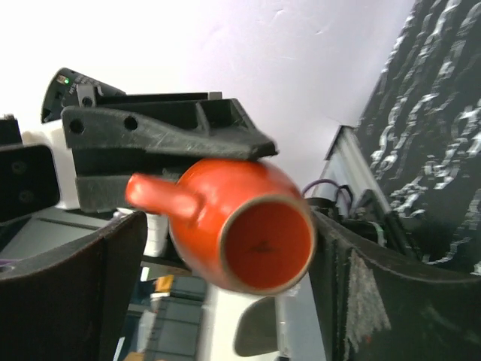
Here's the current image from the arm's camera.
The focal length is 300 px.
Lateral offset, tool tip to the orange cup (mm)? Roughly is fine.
right 8 mm
